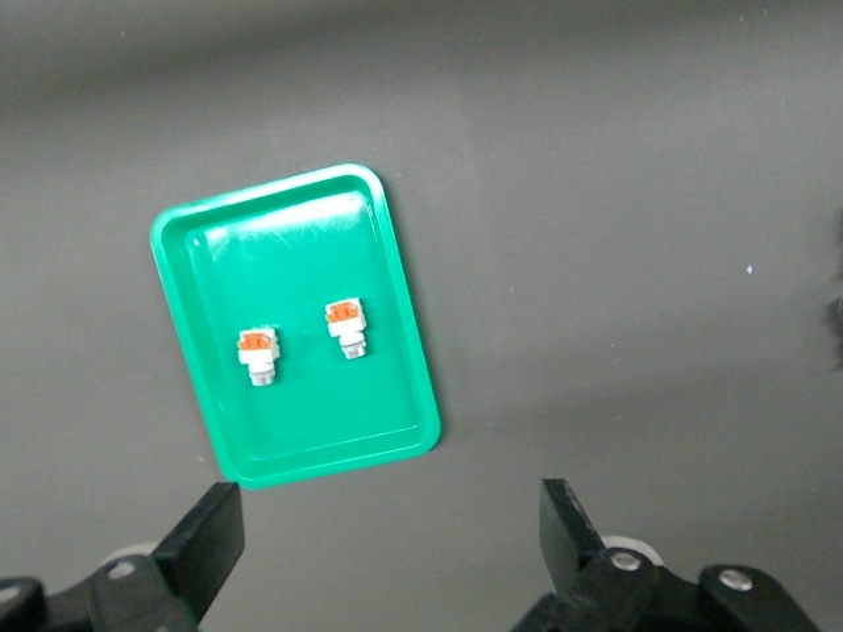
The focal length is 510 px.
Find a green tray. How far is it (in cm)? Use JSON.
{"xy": [258, 256], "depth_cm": 58.0}
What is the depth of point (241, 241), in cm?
57.8
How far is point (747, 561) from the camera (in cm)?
61.5
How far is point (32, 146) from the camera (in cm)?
57.2
